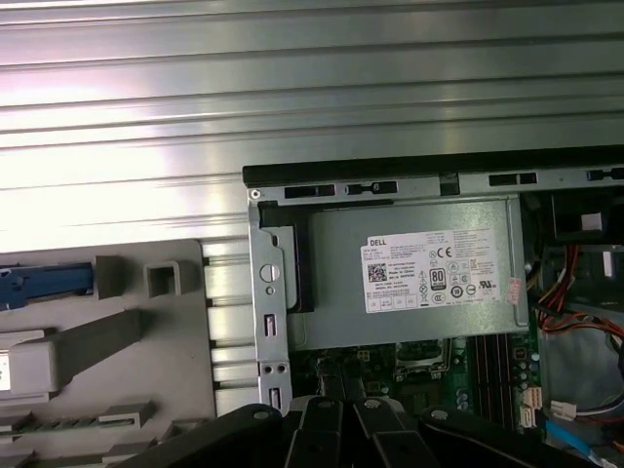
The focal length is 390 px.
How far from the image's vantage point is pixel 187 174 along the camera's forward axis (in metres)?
0.370

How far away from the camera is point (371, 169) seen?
8.09 inches

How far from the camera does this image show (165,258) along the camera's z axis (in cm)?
36.4

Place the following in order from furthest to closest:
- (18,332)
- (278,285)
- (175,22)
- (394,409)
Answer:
1. (175,22)
2. (18,332)
3. (278,285)
4. (394,409)

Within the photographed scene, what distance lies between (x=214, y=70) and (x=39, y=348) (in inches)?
11.08

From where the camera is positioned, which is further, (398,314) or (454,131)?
(454,131)

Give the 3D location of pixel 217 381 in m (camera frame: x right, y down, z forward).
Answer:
(-0.090, 0.136, 0.366)

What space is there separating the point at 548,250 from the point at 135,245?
1.288ft

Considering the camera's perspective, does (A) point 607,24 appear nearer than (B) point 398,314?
No

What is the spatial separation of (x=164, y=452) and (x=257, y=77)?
0.356 meters

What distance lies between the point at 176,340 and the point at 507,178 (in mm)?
307

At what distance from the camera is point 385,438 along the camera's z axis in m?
0.091

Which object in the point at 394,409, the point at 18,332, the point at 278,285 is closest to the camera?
the point at 394,409

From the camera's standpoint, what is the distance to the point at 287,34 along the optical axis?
0.377m

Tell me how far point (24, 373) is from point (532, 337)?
40.1 cm

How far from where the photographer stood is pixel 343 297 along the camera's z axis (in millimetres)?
214

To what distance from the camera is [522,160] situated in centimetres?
20.9

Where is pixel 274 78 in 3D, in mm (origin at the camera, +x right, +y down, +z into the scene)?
(-36, -157, 376)

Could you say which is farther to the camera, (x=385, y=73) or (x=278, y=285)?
(x=385, y=73)

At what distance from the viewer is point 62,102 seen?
14.52 inches

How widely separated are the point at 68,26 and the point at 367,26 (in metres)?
0.291

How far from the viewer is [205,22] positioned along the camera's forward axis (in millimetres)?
375

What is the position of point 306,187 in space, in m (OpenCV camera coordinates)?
(-0.003, -0.027, 0.206)
